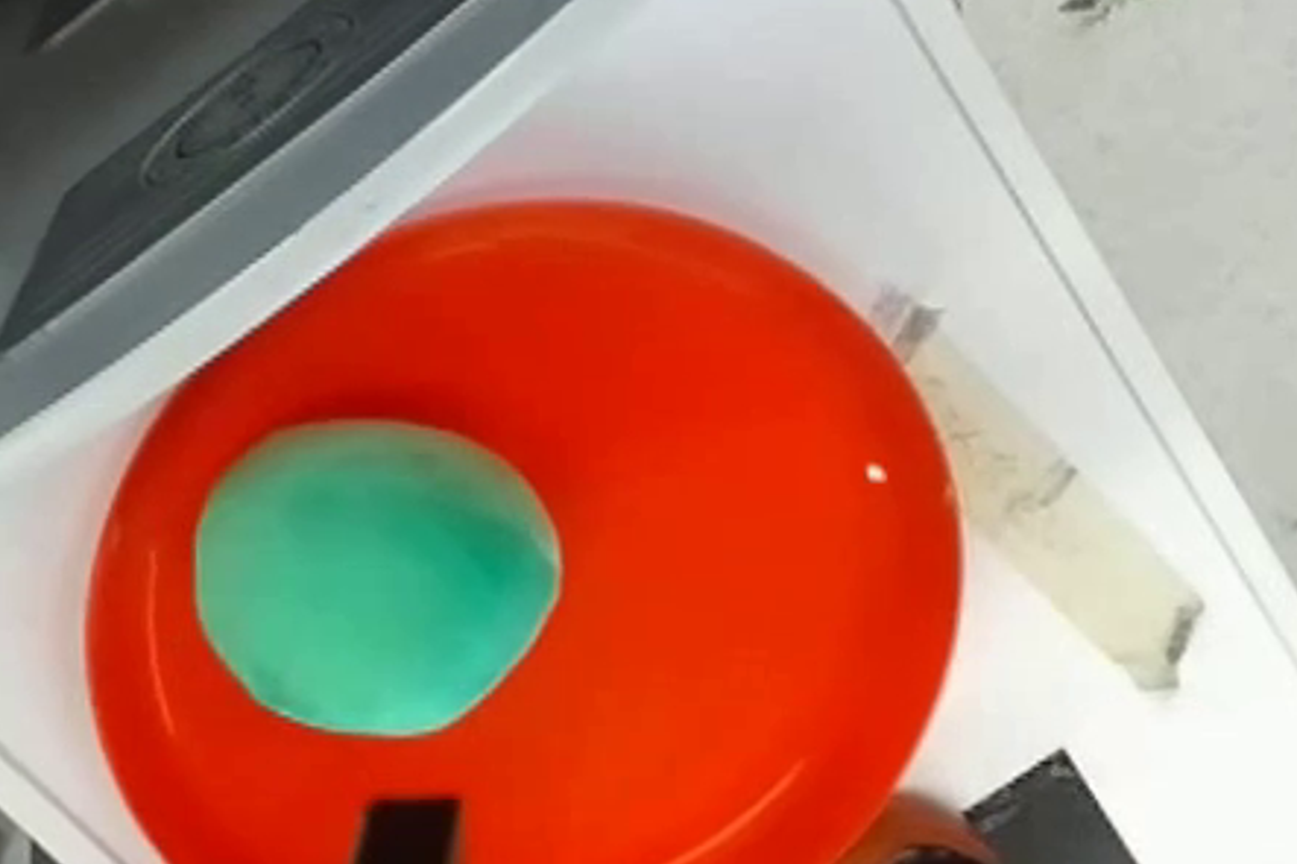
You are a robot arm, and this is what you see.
Depth of the orange plate from the viewer? Approx. 46 cm.
How broad is the plush toy? Approx. 7 cm.
